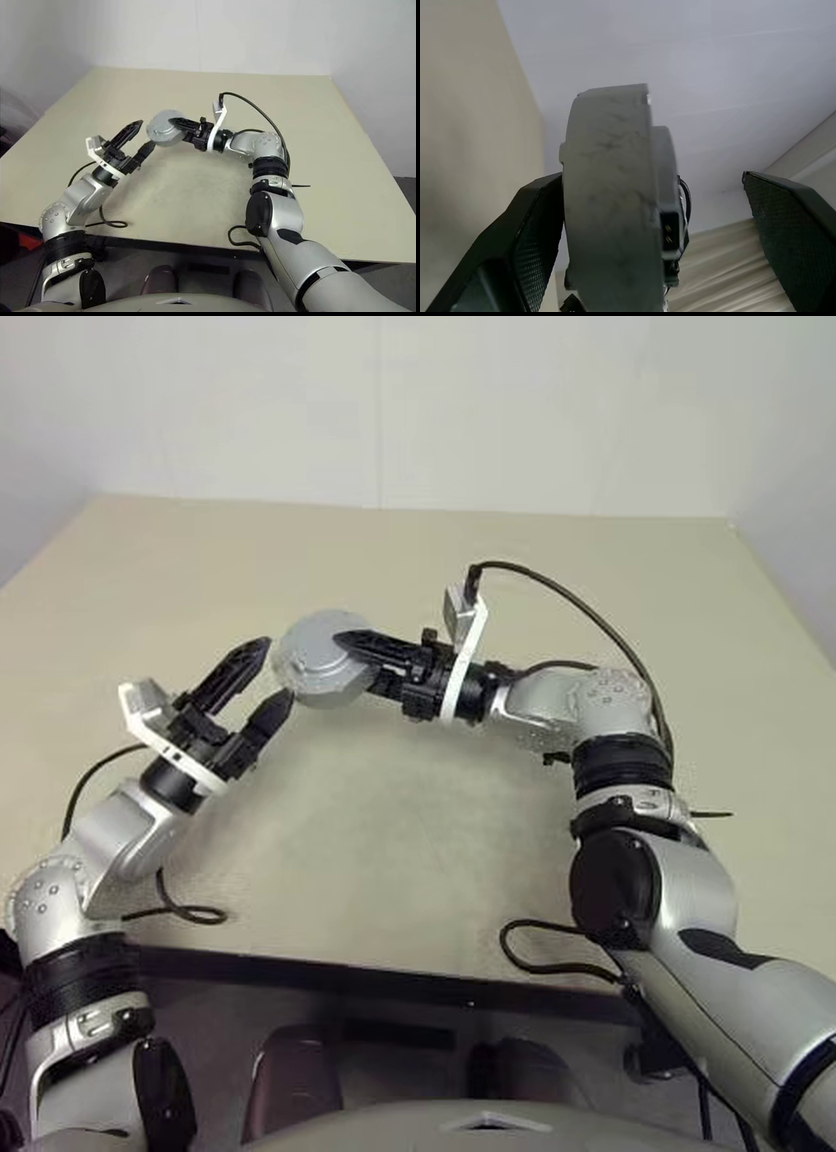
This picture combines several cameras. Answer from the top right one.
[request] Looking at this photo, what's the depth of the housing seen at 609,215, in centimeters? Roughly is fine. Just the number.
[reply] 7
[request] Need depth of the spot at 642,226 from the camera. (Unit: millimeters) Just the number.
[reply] 68
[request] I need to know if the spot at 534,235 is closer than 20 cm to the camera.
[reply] yes
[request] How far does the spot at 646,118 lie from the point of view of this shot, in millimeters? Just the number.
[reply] 81
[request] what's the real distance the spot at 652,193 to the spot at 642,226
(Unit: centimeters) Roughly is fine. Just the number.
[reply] 1
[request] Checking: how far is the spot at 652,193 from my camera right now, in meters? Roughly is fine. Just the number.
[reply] 0.07
